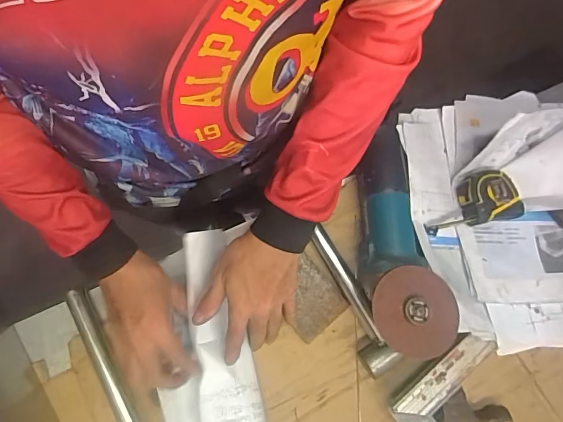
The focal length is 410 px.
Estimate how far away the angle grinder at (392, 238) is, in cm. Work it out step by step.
Endpoints: (374, 137), (446, 353)
Actual size ~ 28.3 cm
Apparent size = sqrt((446 - 374)**2 + (353 - 137)**2) = 228 px
Depth = focal length * actual size / apparent size = 410 * 28.3 / 228 = 50.9 cm
